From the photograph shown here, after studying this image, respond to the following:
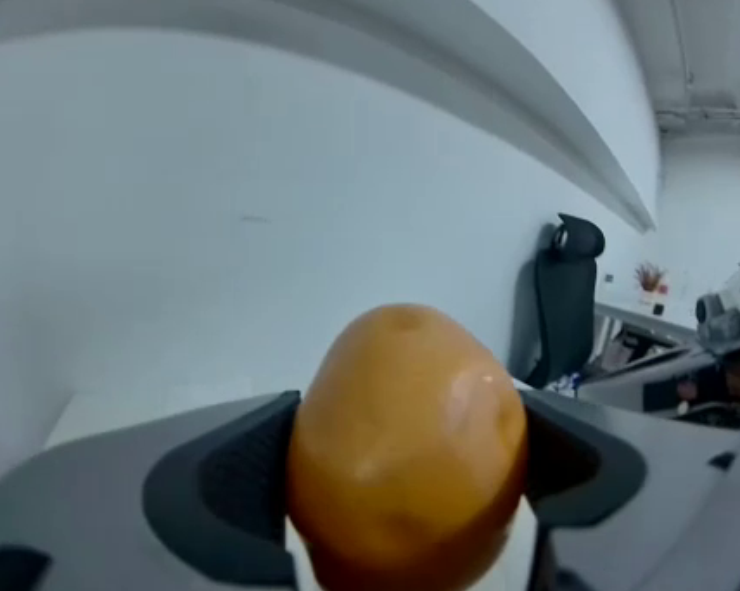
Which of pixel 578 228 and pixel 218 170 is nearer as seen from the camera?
pixel 218 170

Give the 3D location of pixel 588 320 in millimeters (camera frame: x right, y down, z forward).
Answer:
(927, 132, 891)

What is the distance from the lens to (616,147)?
29.04 inches

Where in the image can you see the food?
(407, 429)

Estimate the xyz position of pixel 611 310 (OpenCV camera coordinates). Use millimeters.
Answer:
(1248, 111, 1029)

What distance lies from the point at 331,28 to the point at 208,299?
506 mm

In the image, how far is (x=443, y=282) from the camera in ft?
2.02

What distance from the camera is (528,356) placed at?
979 millimetres

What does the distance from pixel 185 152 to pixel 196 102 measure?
0.249ft

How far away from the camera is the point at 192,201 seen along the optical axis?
0.34 metres

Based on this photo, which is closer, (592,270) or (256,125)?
(256,125)

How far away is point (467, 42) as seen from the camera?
1.266 feet

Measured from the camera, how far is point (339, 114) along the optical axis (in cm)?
39.2

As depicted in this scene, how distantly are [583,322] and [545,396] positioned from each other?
113.7 centimetres

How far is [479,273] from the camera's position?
0.68 m

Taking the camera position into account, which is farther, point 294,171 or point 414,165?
point 414,165

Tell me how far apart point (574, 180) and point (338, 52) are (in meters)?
1.11

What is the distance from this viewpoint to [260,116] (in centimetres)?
34.0
